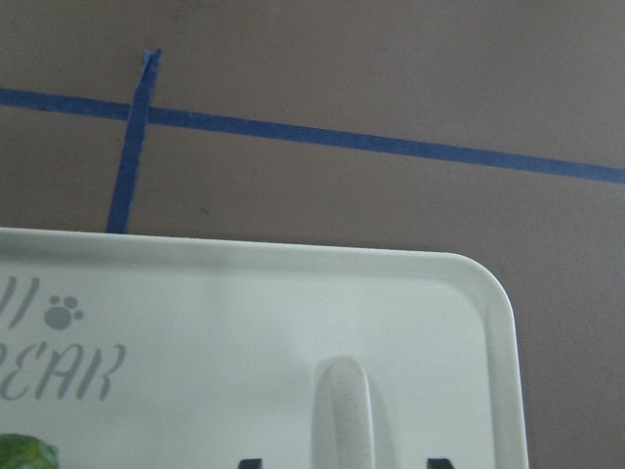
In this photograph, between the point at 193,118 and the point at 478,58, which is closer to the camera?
the point at 193,118

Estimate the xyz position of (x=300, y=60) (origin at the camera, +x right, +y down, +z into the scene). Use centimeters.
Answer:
(-0.7, -10.4, 26.6)

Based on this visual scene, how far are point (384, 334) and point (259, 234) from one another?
81 millimetres

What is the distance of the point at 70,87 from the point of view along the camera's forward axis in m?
0.238

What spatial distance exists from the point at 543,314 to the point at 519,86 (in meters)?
0.143

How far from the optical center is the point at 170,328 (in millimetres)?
210

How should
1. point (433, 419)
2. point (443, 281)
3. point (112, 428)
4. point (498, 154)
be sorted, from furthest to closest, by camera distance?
1. point (498, 154)
2. point (443, 281)
3. point (433, 419)
4. point (112, 428)

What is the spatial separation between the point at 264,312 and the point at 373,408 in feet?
0.226

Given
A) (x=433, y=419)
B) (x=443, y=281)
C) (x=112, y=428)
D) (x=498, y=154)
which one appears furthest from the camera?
(x=498, y=154)

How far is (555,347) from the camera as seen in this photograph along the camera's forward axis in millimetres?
239

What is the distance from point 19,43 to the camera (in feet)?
0.789

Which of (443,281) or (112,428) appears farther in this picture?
(443,281)

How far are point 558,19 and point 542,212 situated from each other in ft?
0.483

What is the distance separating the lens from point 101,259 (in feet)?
0.695

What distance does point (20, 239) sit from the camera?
0.667 feet

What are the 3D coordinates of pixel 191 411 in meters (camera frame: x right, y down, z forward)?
(-0.054, 0.078, 0.202)

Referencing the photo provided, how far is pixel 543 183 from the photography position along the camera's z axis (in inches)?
10.56

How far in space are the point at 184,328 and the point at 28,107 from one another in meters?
0.140

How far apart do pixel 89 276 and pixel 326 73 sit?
0.169m

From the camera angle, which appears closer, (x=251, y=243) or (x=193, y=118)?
(x=251, y=243)

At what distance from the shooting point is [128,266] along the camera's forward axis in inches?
8.45

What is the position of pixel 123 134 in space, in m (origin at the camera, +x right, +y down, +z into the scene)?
(-0.098, -0.053, 0.235)

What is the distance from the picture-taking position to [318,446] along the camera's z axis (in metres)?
0.206
